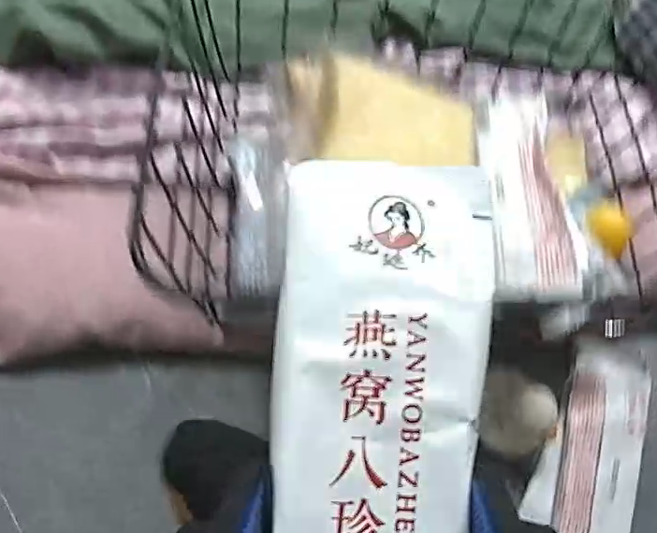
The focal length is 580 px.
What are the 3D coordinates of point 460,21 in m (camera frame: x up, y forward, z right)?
(0.185, 0.393, 0.095)

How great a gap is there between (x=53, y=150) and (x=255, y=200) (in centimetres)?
14.5

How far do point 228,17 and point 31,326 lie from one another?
0.24m

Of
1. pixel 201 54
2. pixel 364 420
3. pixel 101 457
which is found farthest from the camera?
pixel 201 54

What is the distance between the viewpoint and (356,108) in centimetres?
27.7

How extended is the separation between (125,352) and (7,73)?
0.21 m

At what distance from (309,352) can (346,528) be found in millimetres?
37

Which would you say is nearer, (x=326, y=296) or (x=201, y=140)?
(x=326, y=296)

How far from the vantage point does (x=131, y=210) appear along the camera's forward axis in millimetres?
317

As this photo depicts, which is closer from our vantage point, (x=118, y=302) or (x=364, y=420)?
(x=364, y=420)

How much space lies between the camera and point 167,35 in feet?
1.17

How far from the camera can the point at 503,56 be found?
38.8cm

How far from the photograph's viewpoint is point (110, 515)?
256 millimetres

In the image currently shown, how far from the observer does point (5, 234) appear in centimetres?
30.4

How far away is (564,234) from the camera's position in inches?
9.66

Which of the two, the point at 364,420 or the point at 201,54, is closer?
the point at 364,420

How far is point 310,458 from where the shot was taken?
0.367 ft

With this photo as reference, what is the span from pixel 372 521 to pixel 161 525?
0.19 m

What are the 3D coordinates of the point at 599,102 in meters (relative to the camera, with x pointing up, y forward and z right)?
(0.125, 0.379, 0.197)

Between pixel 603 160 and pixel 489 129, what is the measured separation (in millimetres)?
134

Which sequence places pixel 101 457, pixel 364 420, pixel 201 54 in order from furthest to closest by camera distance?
pixel 201 54
pixel 101 457
pixel 364 420

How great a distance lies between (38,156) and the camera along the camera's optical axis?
323 millimetres

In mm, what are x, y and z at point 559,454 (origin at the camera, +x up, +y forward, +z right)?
(-98, 272, 121)
